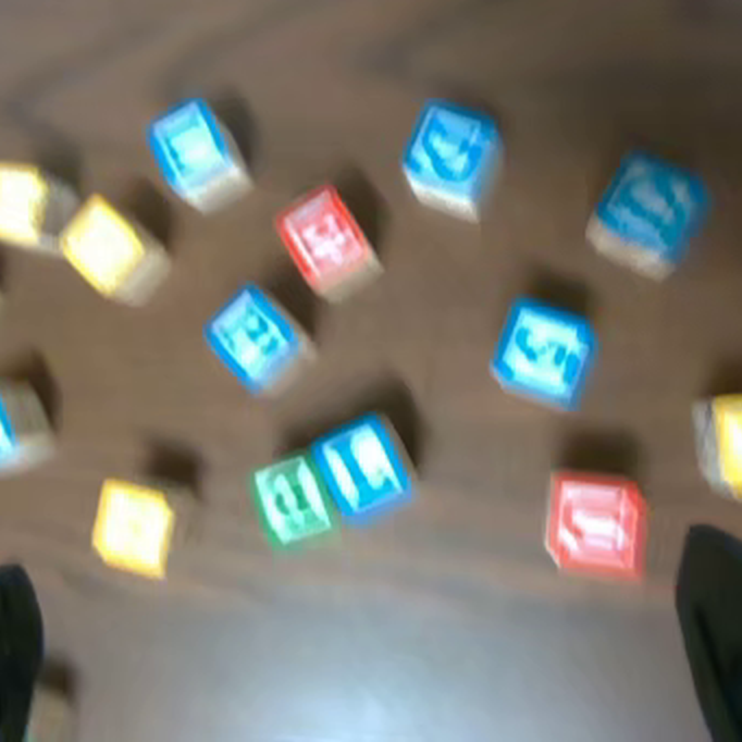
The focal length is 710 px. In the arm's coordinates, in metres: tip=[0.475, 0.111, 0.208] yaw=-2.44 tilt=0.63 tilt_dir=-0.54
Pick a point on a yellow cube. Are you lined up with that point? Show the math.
Yellow cube: at (135, 516)
Where the gripper would land if it went straight down: (450, 508)
Offset right in the picture ≈ -0.130 m
Offset up in the picture ≈ -0.004 m
Picture right, in the arm's axes = (cos(yaw), sin(yaw)) = (cos(-2.44), sin(-2.44)) = (-0.764, -0.645)
Picture up, in the arm's axes = (-sin(yaw), cos(yaw)) = (0.645, -0.764)
Move = offset right * picture right + offset up * picture up = -0.130 * (-0.764, -0.645) + (-0.004) * (0.645, -0.764) = (0.097, 0.087) m
New position = tip + move = (0.475, 0.111) + (0.097, 0.087) = (0.572, 0.198) m
Length of the move = sqrt(0.097^2 + 0.087^2) = 0.130 m
Lined up (within 0.02 m)? 0.130 >= 0.02, so no
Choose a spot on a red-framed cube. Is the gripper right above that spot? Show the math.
Red-framed cube: at (595, 516)
Where the gripper would land if it went straight down: (450, 508)
Offset right in the picture ≈ 0.055 m
Offset up in the picture ≈ 0.000 m
Picture right, in the arm's axes = (cos(yaw), sin(yaw)) = (cos(-2.44), sin(-2.44)) = (-0.764, -0.645)
Picture up, in the arm's axes = (-sin(yaw), cos(yaw)) = (0.645, -0.764)
Move = offset right * picture right + offset up * picture up = 0.055 * (-0.764, -0.645) + 0.000 * (0.645, -0.764) = (-0.042, -0.035) m
New position = tip + move = (0.475, 0.111) + (-0.042, -0.035) = (0.433, 0.076) m
Length of the move = sqrt((-0.042)^2 + (-0.035)^2) = 0.055 m
Lined up (within 0.02 m)? 0.055 >= 0.02, so no
